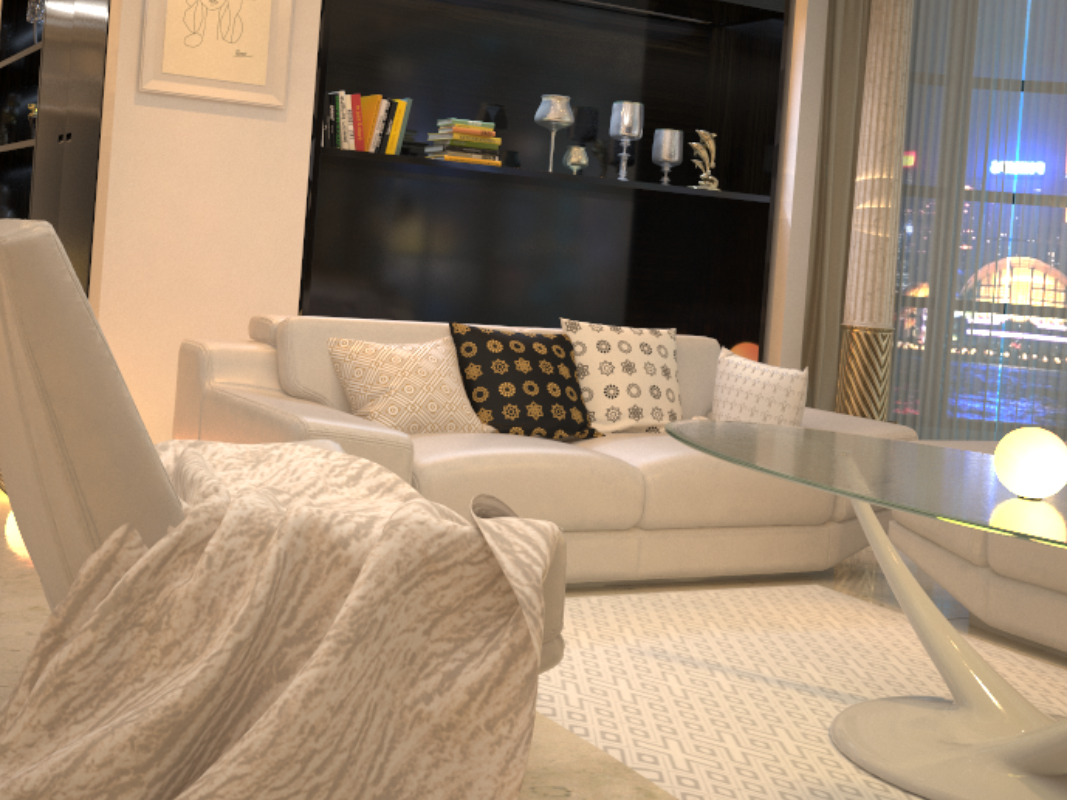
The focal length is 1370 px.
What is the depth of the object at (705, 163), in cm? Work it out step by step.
Opposite edges: (702, 129), (705, 189)
True span ≈ 29.8 cm
Apparent span = sqrt((705 - 702)^2 + (189 - 129)^2) = 60 px
Distance from the camera = focal length * true span / apparent span = 1370 * 29.8 / 60 = 680.4 cm
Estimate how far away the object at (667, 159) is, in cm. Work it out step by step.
Opposite edges: (668, 128), (666, 183)
True span ≈ 28.0 cm
Apparent span = sqrt((668 - 666)^2 + (183 - 128)^2) = 55 px
Distance from the camera = focal length * true span / apparent span = 1370 * 28.0 / 55 = 697.5 cm
